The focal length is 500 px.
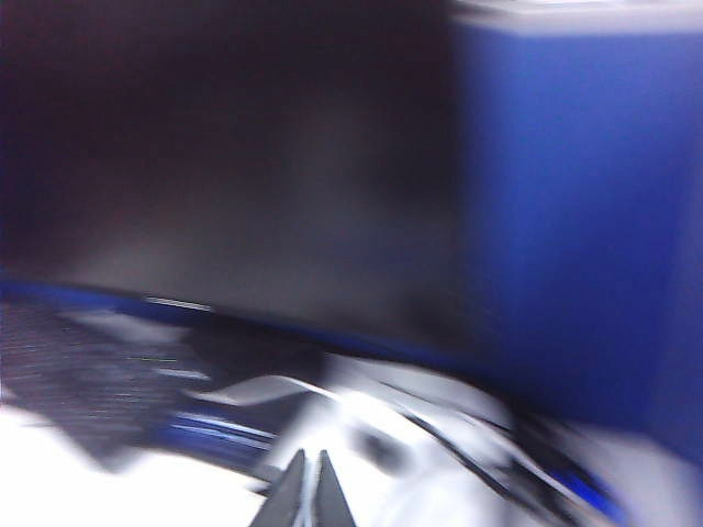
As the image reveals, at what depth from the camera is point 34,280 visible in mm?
590

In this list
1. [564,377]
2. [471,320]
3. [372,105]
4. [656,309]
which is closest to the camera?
[372,105]

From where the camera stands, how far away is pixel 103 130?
43.6cm

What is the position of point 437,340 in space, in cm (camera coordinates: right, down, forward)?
(6.8, 6.8, 42.7)

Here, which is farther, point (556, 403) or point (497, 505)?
point (556, 403)

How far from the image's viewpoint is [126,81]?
403 mm

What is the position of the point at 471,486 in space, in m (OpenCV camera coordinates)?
(0.107, 0.211, 0.470)

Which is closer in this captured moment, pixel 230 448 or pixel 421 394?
pixel 230 448

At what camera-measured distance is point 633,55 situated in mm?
371

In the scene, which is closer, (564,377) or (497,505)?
(497,505)

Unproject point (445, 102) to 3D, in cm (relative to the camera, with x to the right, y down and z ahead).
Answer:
(5.8, -10.5, 33.0)

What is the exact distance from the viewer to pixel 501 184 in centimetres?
45.8

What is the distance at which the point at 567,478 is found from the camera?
1.668 feet

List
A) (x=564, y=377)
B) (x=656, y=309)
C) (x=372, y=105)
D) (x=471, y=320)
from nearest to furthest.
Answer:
(x=372, y=105)
(x=471, y=320)
(x=656, y=309)
(x=564, y=377)

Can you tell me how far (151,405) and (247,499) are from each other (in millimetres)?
147

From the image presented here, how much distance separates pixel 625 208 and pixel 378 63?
0.257m

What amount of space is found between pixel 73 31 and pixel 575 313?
0.521 meters

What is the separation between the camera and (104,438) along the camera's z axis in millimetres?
498

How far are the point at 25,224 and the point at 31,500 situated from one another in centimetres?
28.1

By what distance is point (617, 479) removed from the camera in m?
0.541

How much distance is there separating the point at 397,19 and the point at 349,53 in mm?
38

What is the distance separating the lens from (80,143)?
0.454 metres

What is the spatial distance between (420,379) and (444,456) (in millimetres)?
123
